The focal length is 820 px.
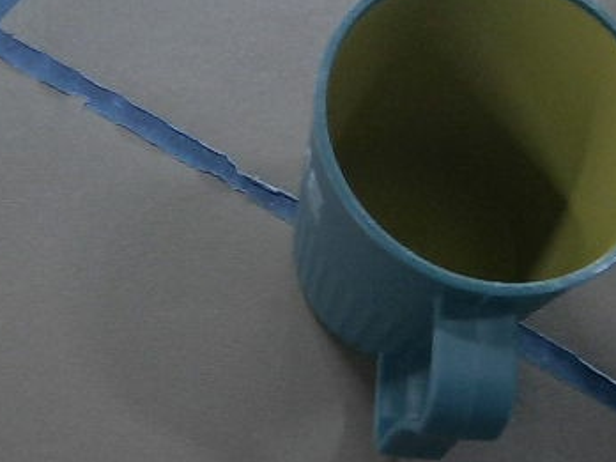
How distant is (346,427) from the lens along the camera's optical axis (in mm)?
246

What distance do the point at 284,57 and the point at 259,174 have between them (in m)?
0.05

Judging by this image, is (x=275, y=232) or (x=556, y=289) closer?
(x=556, y=289)

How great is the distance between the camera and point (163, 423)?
242 millimetres

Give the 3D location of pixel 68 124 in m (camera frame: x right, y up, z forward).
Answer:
(-0.077, 0.035, 0.272)

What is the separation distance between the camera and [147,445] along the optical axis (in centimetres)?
24.0

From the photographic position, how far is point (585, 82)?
20.8 centimetres

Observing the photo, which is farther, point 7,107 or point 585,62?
point 7,107

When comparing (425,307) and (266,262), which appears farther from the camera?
(266,262)

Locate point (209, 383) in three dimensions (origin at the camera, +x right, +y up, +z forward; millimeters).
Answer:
(-28, -44, 247)

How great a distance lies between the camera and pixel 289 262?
26.2 cm

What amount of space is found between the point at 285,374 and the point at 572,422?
90mm

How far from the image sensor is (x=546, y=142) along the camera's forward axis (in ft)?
0.77

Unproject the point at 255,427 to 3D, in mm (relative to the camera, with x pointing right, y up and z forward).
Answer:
(-15, -57, 244)

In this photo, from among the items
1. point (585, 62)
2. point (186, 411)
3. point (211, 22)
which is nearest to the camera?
point (585, 62)

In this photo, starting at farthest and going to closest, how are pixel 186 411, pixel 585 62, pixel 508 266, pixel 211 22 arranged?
pixel 211 22 → pixel 508 266 → pixel 186 411 → pixel 585 62

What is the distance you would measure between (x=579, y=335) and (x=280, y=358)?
0.317 feet

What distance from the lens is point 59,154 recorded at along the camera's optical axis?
0.27 m

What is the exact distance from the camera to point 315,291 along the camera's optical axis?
0.785 feet

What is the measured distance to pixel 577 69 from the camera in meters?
0.21

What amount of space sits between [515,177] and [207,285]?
0.10m

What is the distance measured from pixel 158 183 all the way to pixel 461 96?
3.95 inches

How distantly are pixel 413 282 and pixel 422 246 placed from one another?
3.68 inches
